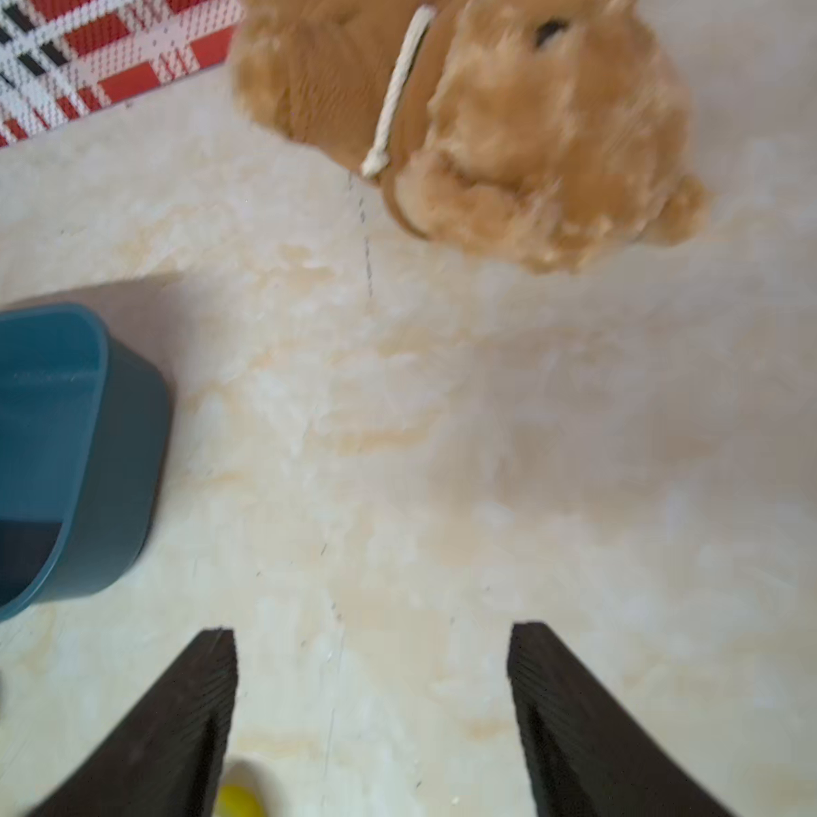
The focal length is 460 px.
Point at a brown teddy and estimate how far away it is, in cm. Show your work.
Location: (536, 168)
Edge pixels: (283, 135), (688, 135)
Size in the image = 688 - 283 = 405 px
Real size ~ 16.0 cm
Depth = focal length * real size / size in the image = 460 * 16.0 / 405 = 18.2 cm
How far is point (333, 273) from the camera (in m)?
0.305
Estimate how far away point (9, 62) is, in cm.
46.0
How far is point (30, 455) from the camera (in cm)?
34.1
